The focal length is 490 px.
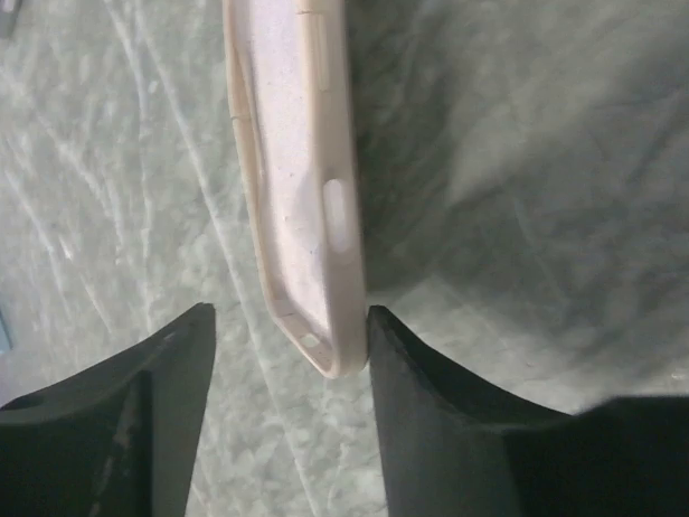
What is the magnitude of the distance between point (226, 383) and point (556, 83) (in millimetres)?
218

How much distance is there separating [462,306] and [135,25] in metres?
0.203

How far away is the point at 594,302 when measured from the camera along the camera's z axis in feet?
0.435

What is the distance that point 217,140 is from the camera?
21.3cm

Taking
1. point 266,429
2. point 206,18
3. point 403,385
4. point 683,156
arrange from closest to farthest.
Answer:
1. point 403,385
2. point 683,156
3. point 206,18
4. point 266,429

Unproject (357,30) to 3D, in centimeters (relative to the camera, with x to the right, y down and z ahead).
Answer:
(0.4, -7.2, 15.3)

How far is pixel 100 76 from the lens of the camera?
0.265 m

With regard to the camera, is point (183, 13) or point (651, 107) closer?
point (651, 107)

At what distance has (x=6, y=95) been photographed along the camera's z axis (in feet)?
1.208

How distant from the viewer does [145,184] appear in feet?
0.865

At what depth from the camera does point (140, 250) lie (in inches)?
11.39

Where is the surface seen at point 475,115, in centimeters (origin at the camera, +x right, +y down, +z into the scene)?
(3.6, -4.0, 13.8)

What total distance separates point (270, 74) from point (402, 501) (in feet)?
0.432

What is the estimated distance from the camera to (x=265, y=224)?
0.183 metres

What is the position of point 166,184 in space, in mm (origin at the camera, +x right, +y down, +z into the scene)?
(-95, -39, 250)

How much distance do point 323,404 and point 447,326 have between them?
0.266 ft

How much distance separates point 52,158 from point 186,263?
17.2 centimetres

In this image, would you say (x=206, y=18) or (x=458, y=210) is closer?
(x=458, y=210)

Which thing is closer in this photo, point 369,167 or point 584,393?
point 584,393

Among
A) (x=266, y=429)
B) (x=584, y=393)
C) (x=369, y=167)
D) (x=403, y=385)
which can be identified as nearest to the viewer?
(x=403, y=385)

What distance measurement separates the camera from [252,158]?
18.0 cm

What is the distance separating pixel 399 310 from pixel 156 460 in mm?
105

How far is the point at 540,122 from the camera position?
5.04 inches
